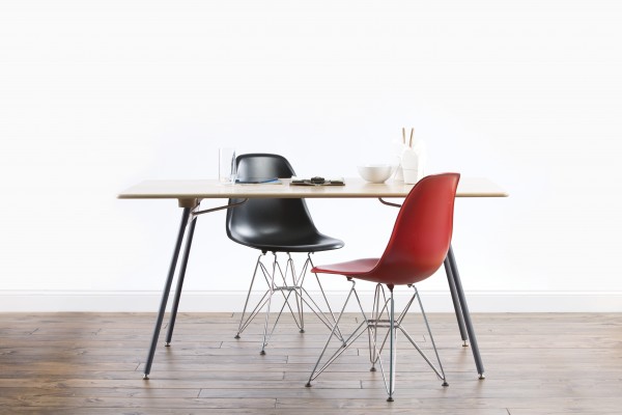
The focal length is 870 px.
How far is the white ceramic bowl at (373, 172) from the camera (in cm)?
392.8
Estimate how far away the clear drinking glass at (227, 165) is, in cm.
392.0
